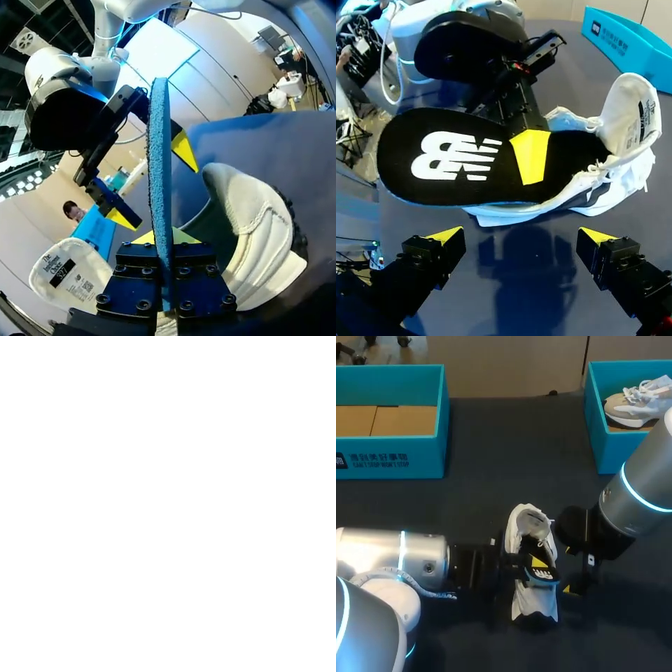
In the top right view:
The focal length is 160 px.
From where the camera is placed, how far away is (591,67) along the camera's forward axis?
1.010ft

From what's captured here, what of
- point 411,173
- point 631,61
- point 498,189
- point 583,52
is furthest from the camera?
point 583,52

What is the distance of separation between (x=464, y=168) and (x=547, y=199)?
0.219 feet

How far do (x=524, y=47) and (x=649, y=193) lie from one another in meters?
0.288

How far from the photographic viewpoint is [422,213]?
0.232 m

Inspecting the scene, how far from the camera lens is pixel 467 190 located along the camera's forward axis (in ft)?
0.292

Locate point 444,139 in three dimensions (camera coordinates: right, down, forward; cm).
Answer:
(-3.5, -1.7, 8.6)

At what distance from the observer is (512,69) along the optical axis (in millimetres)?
106

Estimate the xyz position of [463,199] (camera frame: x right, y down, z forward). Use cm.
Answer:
(-2.3, 1.8, 8.7)

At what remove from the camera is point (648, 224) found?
16.6cm

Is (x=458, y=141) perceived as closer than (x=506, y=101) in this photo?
Yes

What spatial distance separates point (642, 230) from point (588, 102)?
262 mm

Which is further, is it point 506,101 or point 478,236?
point 478,236

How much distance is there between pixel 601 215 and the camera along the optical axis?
7.48 inches

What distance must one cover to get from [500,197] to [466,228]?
0.473 ft

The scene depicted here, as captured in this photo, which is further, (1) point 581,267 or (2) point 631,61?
(2) point 631,61

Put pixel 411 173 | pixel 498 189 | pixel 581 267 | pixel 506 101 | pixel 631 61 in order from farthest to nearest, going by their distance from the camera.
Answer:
pixel 631 61 → pixel 581 267 → pixel 506 101 → pixel 498 189 → pixel 411 173

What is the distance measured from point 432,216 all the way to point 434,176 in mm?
183

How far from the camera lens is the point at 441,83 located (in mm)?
350

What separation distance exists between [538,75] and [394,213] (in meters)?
0.418

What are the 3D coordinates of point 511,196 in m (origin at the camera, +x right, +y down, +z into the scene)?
(0.005, 0.019, 0.104)

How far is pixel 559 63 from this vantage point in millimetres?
322

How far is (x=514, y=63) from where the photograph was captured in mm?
106
